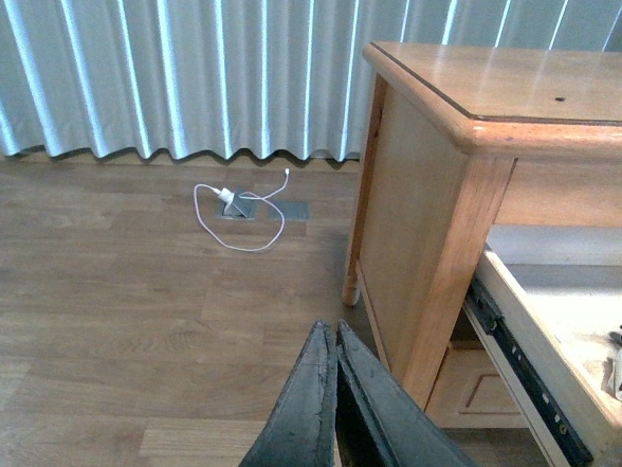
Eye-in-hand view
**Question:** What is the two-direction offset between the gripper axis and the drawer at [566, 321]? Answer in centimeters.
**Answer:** Right 28.2 cm, down 20.3 cm

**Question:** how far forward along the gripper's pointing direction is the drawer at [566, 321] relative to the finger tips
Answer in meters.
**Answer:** 0.260 m

